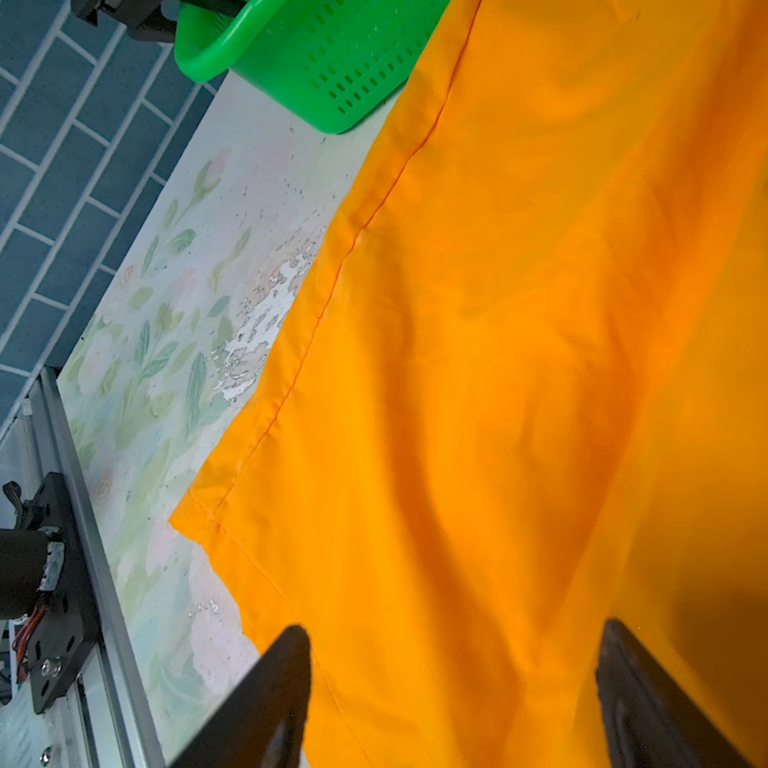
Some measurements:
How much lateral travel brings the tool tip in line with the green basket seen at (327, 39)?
left 6.7 cm
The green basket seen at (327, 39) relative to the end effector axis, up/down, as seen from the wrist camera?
up 14.3 cm
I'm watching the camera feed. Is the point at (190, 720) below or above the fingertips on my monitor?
below
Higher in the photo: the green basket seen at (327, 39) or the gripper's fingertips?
the green basket seen at (327, 39)
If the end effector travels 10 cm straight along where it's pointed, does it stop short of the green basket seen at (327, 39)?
yep
